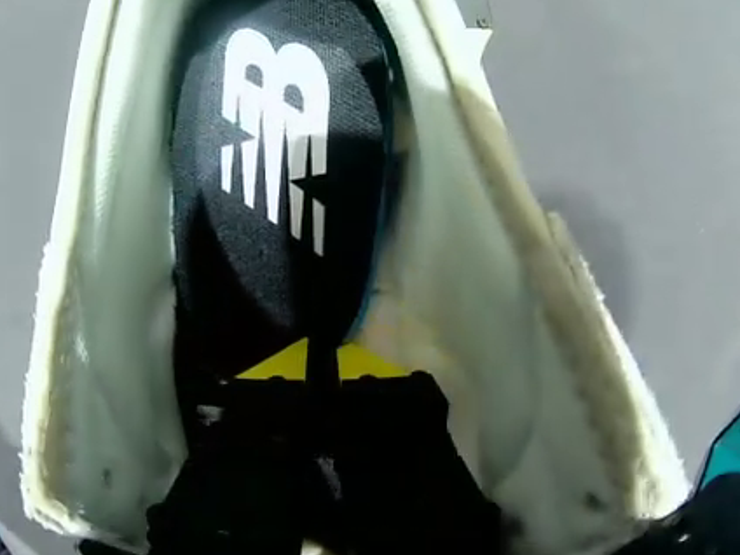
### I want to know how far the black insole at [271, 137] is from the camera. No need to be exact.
The black insole at [271, 137] sits about 4 in away.

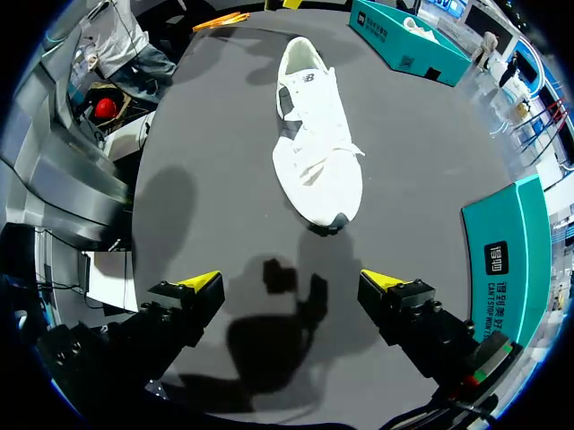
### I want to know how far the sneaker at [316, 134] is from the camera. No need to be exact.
The sneaker at [316, 134] sits about 9 in away.

